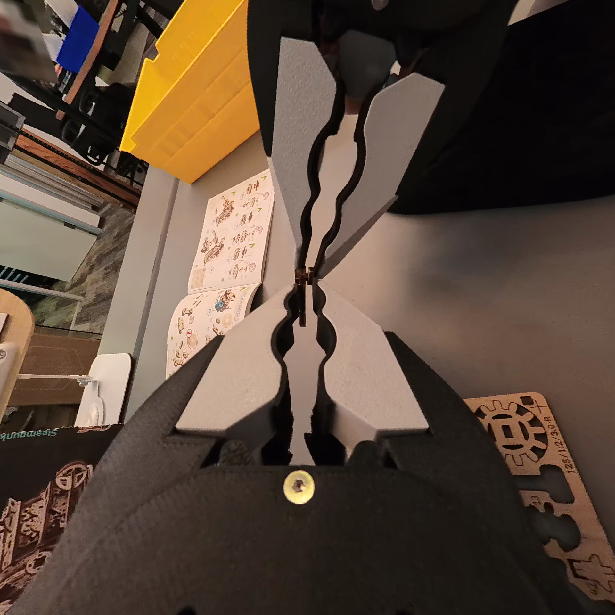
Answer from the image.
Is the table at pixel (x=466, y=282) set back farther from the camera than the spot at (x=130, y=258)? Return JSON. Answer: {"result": false}
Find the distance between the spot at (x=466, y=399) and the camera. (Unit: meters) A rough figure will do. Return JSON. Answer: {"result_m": 0.15}
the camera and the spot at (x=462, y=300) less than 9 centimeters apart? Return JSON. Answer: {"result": false}
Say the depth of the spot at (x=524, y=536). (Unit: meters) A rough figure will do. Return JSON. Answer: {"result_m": 0.05}
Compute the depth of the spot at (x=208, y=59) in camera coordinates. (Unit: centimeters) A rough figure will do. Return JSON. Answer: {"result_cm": 27}
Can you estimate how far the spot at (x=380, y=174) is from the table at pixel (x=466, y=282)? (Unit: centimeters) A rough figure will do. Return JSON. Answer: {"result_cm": 9}
